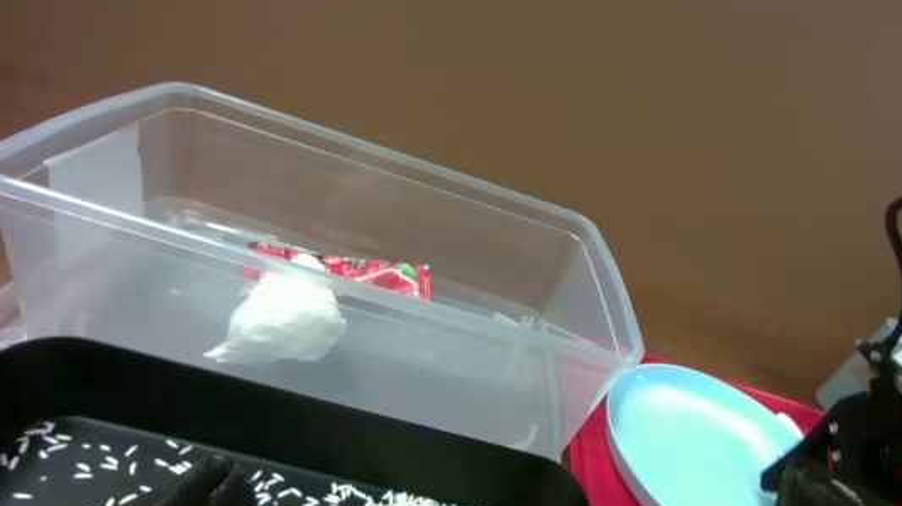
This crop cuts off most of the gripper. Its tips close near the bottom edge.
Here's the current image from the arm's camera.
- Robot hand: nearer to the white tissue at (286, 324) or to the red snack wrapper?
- the white tissue
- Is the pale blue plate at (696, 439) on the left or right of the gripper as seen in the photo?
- right
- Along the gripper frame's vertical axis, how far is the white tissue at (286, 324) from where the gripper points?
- 5.5 cm down
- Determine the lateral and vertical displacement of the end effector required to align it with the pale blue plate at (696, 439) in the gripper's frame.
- 13.4 cm right, then 20.5 cm down
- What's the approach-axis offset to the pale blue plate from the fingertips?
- 24.6 cm
